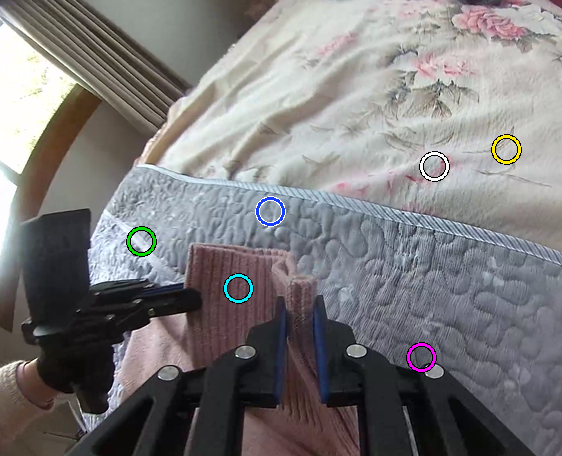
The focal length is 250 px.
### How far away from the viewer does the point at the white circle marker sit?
Estimated at 7.2 inches.

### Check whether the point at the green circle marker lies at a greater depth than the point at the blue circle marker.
yes

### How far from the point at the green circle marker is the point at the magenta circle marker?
The distance is about 18.6 inches.

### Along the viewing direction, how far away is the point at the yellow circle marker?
The depth is 6.3 inches.

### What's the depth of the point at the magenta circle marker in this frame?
5.9 inches.

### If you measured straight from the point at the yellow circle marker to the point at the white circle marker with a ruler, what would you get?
It's about 3.5 inches.

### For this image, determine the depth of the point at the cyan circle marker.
6.2 inches, roughly.

